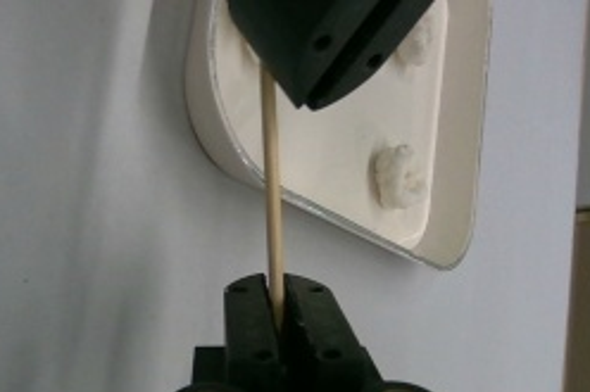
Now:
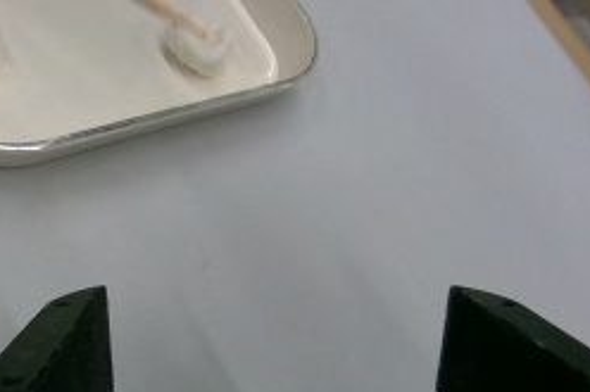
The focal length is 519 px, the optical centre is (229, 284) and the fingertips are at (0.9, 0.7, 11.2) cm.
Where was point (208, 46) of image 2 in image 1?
[406, 187]
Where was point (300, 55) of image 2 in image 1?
[448, 249]
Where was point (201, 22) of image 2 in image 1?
[413, 165]
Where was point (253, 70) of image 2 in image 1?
[409, 226]
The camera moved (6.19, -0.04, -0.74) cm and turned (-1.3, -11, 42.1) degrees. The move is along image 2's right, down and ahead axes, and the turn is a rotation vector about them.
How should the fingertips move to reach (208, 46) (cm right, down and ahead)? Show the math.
Same point in image 1: (406, 187)
Lens distortion: small
Corrected for the turn = (406, 187) rotated by (1.3, 11, -42.1) degrees = (390, 31)
Disparity in x = 390 - 208 = 182 px
Pixels from centre = 390 - 229 = 161 px
Depth = (focal length * move right - pixels from centre * move ahead) / disparity = (519 * 6.19 - 161 * (-0.74)) / 182 = (3212.61 - (-119.14)) / 182 = 3331.75 / 182 = 18.3 cm
Right of the camera = (x - centre x) * depth / focal length = (208 - 229) * 18.3 / 519 = -0.7 cm
Down from the camera = (y - centre y) * depth / focal length = (46 - 284) * 18.3 / 519 = -8.4 cm
From the fingertips = (right, down, depth) - fingertips = (-0.7, -8.4, 18.3) - (0.9, 0.7, 11.2) = (-1.6, -9.1, 7.1) cm
If I closed now, would that point be between the fingertips? no
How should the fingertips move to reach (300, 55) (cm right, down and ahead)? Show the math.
Same point in image 1: (448, 249)
Lens distortion: small
Corrected for the turn = (448, 249) rotated by (1.3, 11, -42.1) degrees = (473, 45)
Disparity in x = 473 - 300 = 173 px
Pixels from centre = 473 - 229 = 244 px
Depth = (focal length * move right - pixels from centre * move ahead) / disparity = (519 * 6.19 - 244 * (-0.74)) / 173 = (3212.61 - (-180.56)) / 173 = 3393.17 / 173 = 19.6 cm
Right of the camera = (x - centre x) * depth / focal length = (300 - 229) * 19.6 / 519 = 2.7 cm
Down from the camera = (y - centre y) * depth / focal length = (55 - 284) * 19.6 / 519 = -8.6 cm
From the fingertips = (right, down, depth) - fingertips = (2.7, -8.6, 19.6) - (0.9, 0.7, 11.2) = (1.8, -9.3, 8.4) cm
If I closed now, would that point be between the fingertips? no
